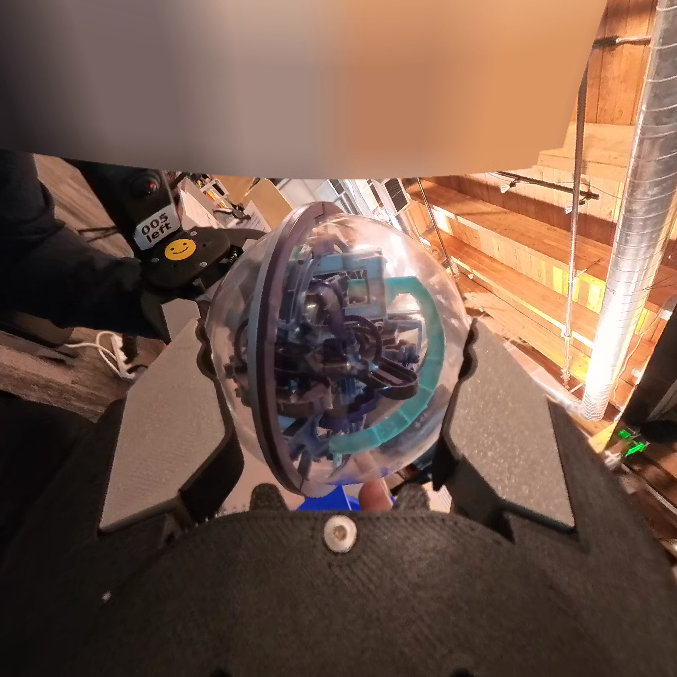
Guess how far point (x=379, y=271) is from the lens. 12.9cm
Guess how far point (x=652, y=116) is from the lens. 132.6cm
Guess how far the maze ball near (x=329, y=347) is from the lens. 12.0cm
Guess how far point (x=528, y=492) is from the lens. 6.0cm
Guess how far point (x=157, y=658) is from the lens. 3.7cm
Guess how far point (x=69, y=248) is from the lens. 31.8cm
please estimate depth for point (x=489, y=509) 6.1cm
